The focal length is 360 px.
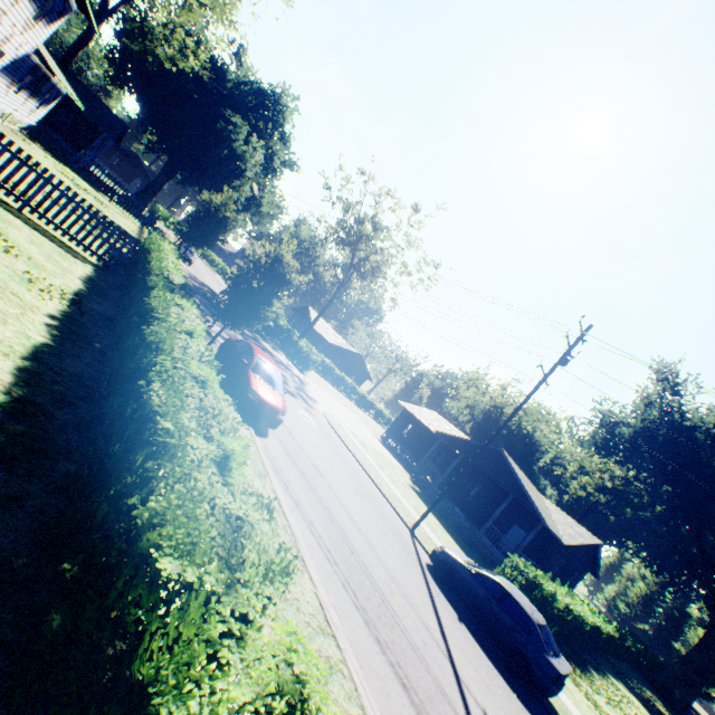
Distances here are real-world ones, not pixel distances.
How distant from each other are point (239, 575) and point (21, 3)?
26.1 metres

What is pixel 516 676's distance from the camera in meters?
10.1

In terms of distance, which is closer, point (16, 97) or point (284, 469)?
point (284, 469)

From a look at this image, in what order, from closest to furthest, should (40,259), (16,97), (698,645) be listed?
(40,259)
(16,97)
(698,645)

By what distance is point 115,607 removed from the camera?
2467 millimetres

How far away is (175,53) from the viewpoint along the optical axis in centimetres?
3675

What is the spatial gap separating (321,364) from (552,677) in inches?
1691

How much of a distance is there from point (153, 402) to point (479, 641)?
11804 mm

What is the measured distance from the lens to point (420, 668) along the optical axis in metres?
6.94

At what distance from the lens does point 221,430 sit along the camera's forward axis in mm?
4633

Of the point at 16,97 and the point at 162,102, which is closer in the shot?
the point at 16,97

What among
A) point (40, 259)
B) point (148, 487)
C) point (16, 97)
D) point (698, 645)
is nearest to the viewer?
point (148, 487)

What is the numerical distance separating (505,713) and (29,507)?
33.7 feet

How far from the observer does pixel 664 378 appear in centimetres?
4550

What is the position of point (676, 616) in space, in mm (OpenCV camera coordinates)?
(61282, 49691, 68688)

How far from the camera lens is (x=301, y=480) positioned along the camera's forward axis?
1050 centimetres

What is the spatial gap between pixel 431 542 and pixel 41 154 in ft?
116

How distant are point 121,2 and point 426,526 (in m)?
46.9

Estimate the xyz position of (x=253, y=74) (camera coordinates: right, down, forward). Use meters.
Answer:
(-15.73, -42.65, 53.84)

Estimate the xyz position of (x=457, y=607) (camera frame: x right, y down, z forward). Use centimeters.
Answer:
(327, 817, 1170)

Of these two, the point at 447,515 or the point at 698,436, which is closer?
the point at 447,515

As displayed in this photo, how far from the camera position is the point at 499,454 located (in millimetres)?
27484

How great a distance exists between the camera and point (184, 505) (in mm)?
2711
